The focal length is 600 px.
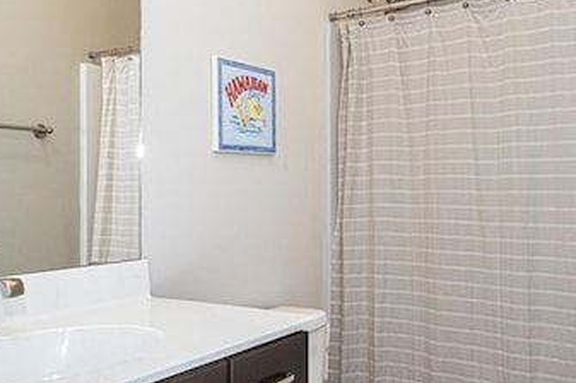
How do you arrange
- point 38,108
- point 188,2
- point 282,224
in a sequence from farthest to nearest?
point 282,224
point 188,2
point 38,108

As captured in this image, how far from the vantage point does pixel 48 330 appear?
4.19 ft

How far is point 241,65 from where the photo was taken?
1.92 metres

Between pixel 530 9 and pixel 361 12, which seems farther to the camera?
pixel 361 12

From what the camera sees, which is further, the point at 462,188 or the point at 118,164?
the point at 462,188

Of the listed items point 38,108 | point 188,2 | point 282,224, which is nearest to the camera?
point 38,108

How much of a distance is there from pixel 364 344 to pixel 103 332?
48.7 inches

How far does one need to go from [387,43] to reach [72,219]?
132 centimetres

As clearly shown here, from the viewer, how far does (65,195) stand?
151cm

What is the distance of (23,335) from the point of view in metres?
1.24

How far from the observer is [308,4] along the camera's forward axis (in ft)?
7.42

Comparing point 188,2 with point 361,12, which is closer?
point 188,2

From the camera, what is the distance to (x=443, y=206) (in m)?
2.11

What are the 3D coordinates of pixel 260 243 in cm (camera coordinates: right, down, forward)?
(-9, 18, 203)

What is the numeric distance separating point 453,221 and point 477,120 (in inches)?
14.5

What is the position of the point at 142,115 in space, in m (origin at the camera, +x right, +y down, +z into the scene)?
(-0.38, -0.20, 1.63)

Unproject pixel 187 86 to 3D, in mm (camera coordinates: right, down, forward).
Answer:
(-282, -300, 1746)

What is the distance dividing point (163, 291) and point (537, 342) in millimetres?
1221

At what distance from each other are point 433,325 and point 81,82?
55.6 inches

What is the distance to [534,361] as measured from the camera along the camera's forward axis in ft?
6.31

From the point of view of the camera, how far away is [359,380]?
2293mm

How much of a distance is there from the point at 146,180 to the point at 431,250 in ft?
3.46

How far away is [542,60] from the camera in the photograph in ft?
6.22
